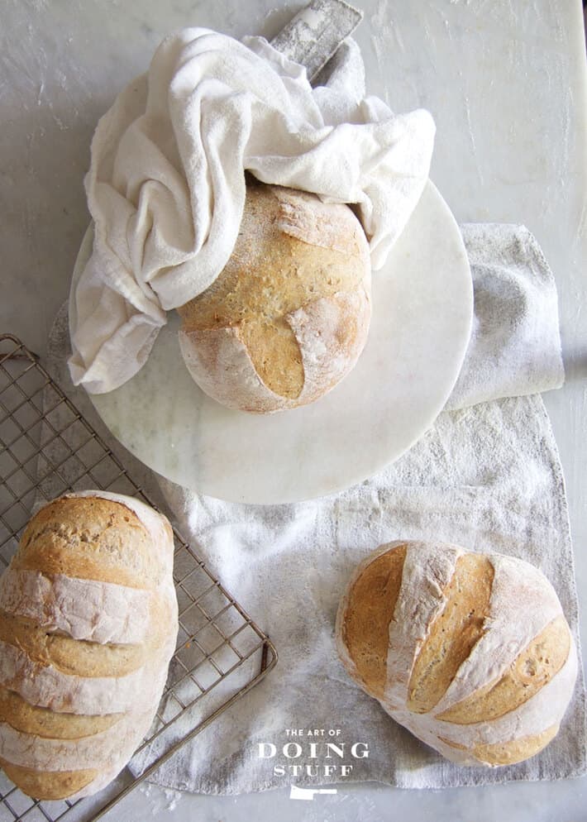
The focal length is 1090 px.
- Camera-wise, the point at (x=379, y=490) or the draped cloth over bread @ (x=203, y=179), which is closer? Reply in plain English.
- Between the point at (x=379, y=490) and the draped cloth over bread @ (x=203, y=179), the lens is nearest to the draped cloth over bread @ (x=203, y=179).
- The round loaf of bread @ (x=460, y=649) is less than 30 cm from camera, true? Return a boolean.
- false
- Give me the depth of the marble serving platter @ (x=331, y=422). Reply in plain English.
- Judging by eye, the marble serving platter @ (x=331, y=422) is 83.5 cm from the camera.
